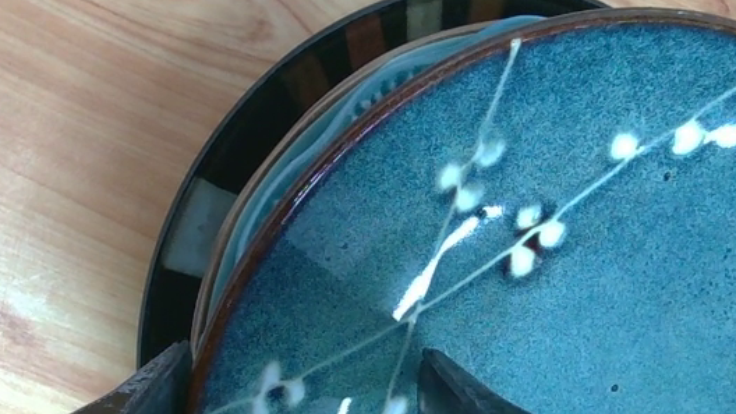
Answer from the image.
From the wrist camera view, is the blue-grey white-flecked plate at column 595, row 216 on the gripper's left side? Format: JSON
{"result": false}

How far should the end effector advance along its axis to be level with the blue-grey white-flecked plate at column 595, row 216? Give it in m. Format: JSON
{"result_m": 0.026}

